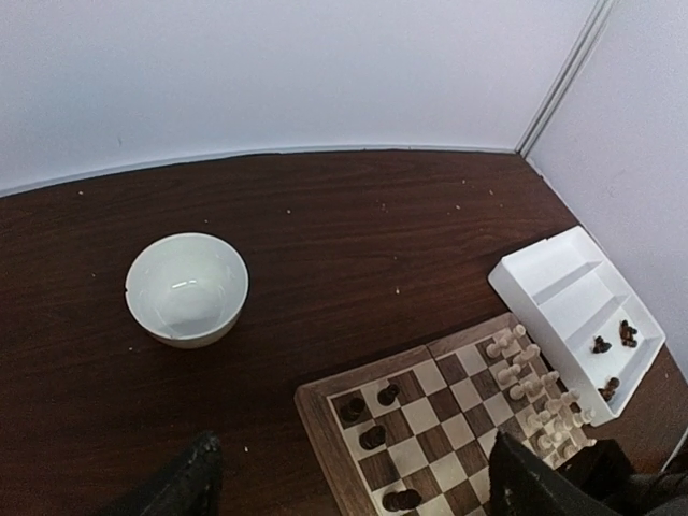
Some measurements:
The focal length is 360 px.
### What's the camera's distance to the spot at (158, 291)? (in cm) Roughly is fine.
32cm

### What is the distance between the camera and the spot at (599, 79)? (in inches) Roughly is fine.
24in

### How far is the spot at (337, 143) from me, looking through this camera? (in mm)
624mm

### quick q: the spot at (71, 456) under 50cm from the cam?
Yes

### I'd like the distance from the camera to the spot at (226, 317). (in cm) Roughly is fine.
32cm

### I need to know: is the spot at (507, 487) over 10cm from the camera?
No

